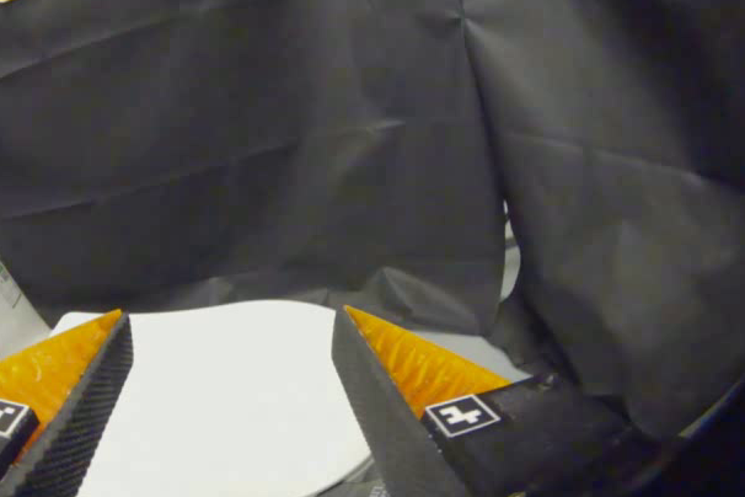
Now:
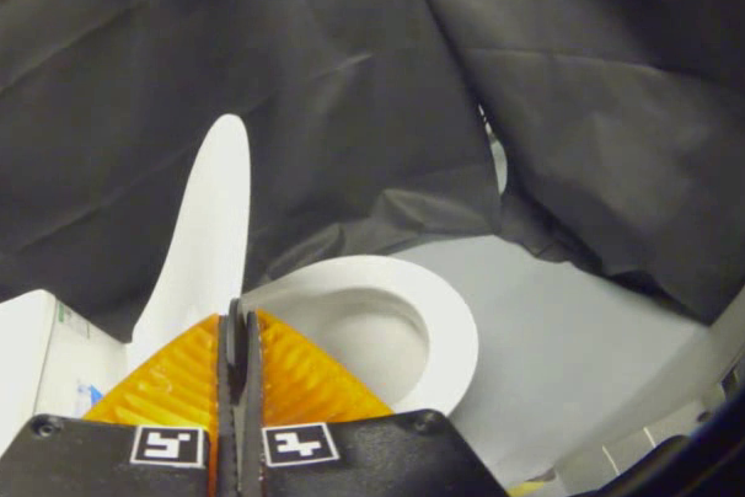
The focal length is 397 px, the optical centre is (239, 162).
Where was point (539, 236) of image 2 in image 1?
[526, 347]
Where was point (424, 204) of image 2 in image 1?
[419, 291]
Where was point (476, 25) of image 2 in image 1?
[519, 104]
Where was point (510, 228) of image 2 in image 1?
[500, 333]
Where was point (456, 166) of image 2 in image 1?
[462, 259]
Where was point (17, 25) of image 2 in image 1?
[69, 6]
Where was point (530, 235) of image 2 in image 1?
[518, 344]
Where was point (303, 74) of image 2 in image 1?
[330, 124]
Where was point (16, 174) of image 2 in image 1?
[25, 147]
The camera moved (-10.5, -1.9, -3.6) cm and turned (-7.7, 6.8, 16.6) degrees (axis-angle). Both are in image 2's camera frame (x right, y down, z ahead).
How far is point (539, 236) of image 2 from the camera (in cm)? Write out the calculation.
Match in image 1: (526, 347)
Lens distortion: too large to triangulate
Depth ≈ 83.3 cm
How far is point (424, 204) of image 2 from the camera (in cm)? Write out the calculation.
Match in image 1: (419, 291)
Lens distortion: too large to triangulate
Depth ≈ 108.6 cm
